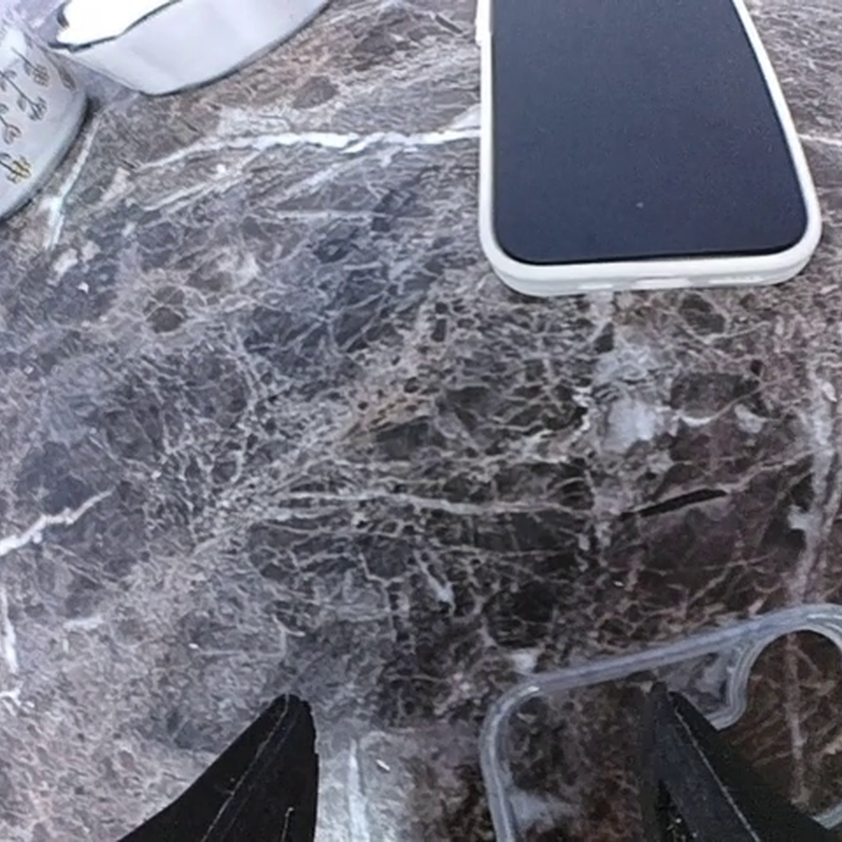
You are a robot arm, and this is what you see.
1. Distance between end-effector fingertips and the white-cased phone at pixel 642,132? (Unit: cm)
My estimate: 12.9 centimetres.
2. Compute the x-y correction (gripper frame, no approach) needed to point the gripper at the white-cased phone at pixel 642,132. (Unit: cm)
You'd move 3.8 centimetres right and 9.4 centimetres up.
